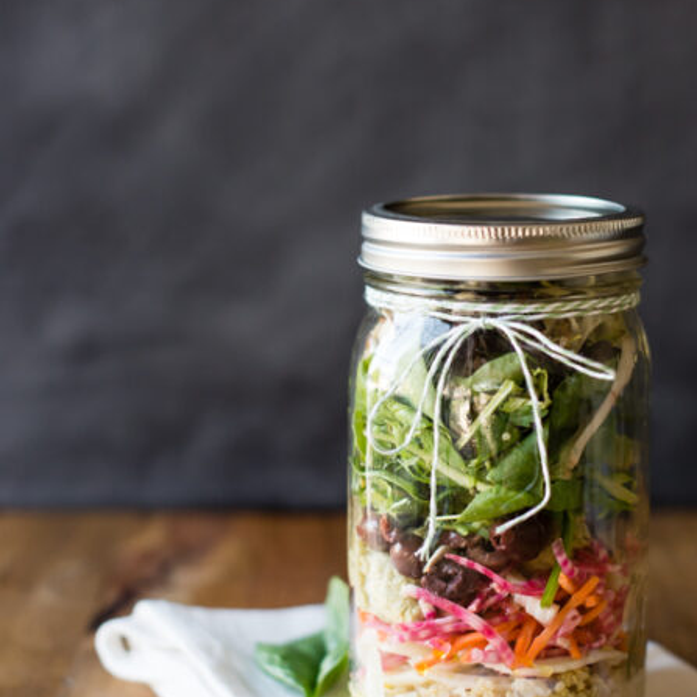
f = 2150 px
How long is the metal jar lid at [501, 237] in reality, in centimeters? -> 8.9cm
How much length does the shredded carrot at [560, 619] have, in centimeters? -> 3.5cm
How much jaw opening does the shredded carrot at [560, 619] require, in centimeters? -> 0.4cm
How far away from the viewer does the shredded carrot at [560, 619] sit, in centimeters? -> 68.9cm
